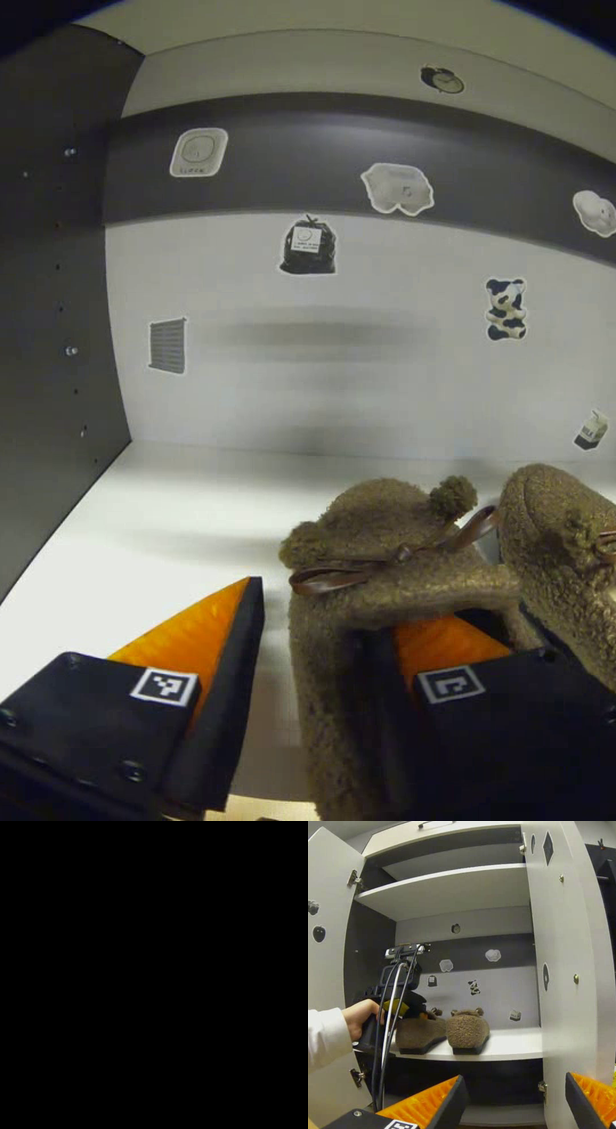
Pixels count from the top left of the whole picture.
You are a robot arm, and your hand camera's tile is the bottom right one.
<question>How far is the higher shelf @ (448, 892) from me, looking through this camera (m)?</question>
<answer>0.560 metres.</answer>
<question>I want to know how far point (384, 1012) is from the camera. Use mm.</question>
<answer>371 millimetres.</answer>
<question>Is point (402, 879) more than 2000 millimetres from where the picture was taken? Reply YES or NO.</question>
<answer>NO.</answer>
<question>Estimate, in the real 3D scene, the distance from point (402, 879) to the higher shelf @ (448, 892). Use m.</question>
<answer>0.317 metres.</answer>
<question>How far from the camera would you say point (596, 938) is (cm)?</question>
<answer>11.5 centimetres.</answer>
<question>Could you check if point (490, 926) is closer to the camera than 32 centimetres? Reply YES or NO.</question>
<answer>NO.</answer>
